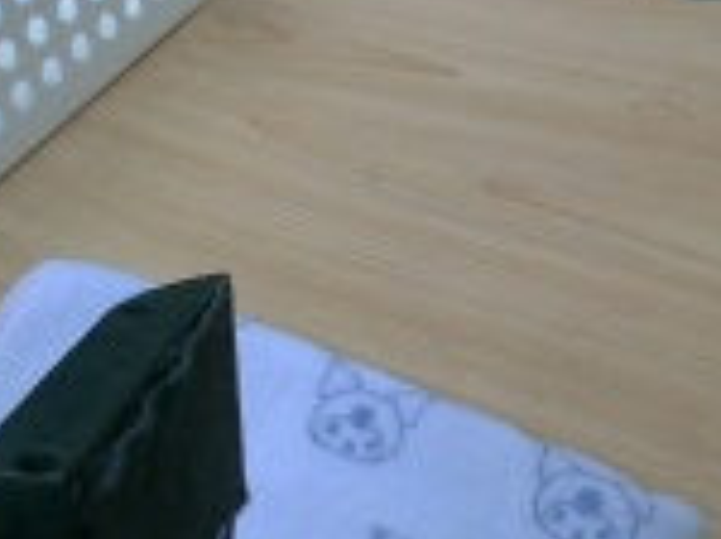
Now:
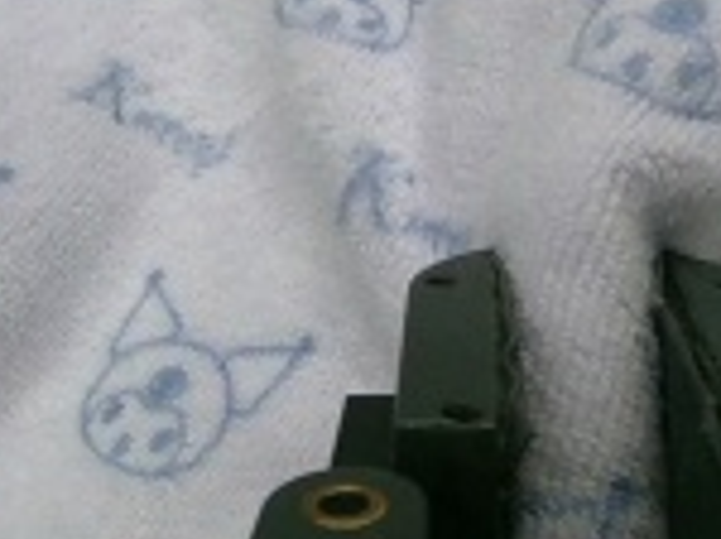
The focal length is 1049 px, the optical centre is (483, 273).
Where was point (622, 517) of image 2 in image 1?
out of view
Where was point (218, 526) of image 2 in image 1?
out of view
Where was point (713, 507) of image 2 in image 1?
on the gripper
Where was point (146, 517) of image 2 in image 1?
out of view
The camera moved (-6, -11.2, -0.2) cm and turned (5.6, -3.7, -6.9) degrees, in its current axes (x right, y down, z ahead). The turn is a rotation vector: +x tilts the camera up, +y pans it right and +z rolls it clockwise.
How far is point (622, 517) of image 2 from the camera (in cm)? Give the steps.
In image 1: out of view, so can't triangulate
Estimated depth ≈ 8.7 cm
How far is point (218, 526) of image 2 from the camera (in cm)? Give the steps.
In image 1: out of view, so can't triangulate
Estimated depth ≈ 9.5 cm
